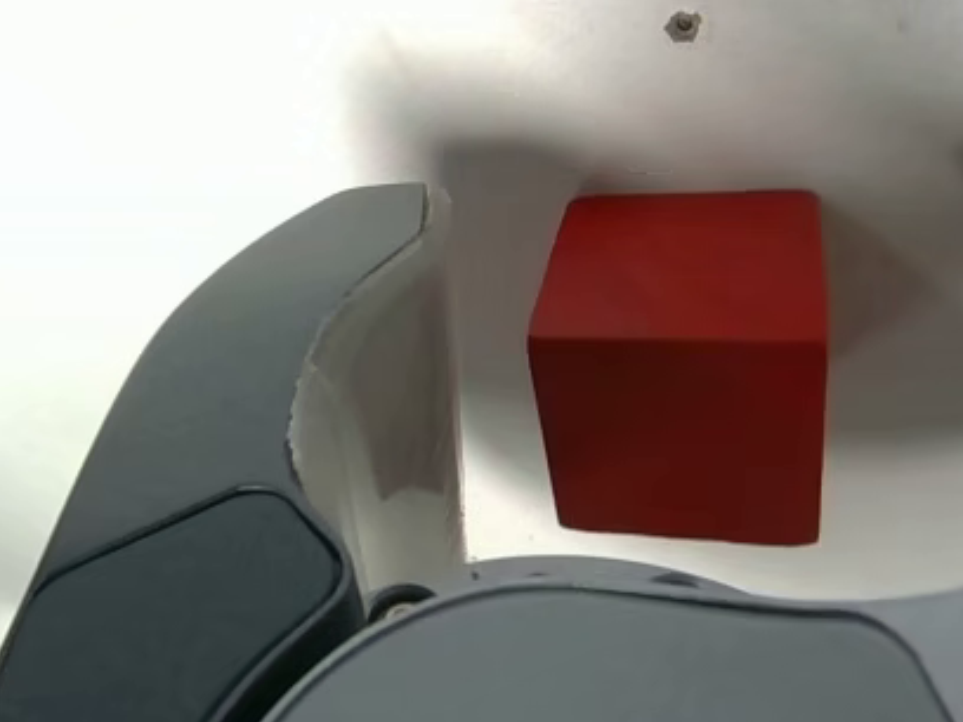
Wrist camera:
Edge to edge, how wide is the red cube, in millimeters? 37
The red cube — how long is it, in millimeters? 54
